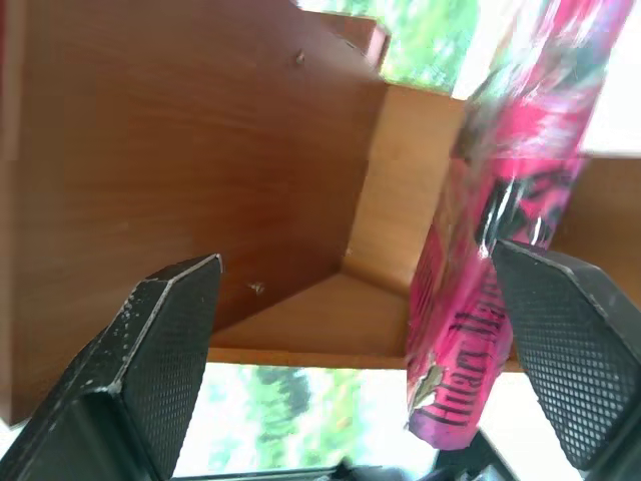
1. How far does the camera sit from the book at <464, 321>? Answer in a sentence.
The book at <464, 321> sits about 0.126 metres away.
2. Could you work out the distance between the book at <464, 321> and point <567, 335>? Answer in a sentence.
I get 0.052 metres.
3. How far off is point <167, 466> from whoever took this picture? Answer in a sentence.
I'd say 0.072 metres.
